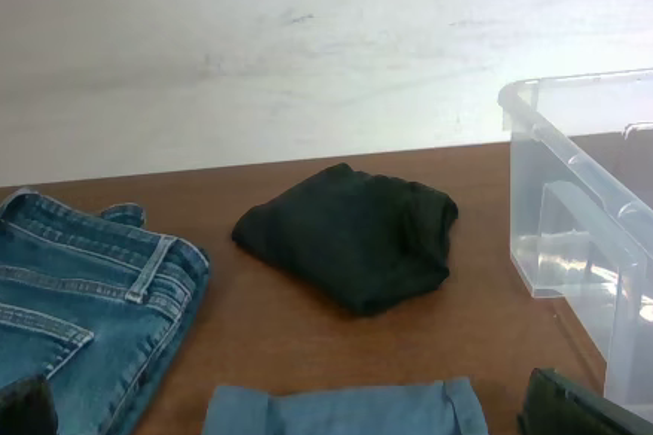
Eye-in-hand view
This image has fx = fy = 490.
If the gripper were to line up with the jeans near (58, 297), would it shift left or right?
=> Left
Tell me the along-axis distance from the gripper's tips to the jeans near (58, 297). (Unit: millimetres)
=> 219 mm
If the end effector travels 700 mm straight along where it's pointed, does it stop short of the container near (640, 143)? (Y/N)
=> N
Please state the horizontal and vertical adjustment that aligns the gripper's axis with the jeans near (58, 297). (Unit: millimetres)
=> Left: 170 mm and down: 127 mm
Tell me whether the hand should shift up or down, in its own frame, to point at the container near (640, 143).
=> Down
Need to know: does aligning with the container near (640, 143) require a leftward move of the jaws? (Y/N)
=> N
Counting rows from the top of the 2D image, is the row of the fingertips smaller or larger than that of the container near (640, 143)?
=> Larger
